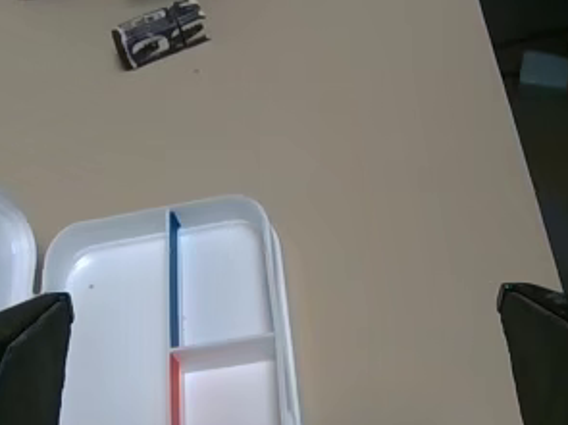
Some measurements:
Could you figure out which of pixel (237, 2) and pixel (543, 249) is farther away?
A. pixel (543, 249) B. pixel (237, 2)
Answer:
B.
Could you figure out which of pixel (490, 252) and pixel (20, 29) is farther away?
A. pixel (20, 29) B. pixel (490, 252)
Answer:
A.
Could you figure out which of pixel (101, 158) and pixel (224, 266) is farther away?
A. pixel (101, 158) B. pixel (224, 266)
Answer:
A.
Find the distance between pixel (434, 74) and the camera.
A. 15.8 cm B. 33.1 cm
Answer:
B.
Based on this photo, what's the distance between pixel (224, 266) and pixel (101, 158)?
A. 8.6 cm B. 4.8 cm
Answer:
A.
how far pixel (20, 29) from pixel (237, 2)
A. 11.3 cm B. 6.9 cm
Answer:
A.
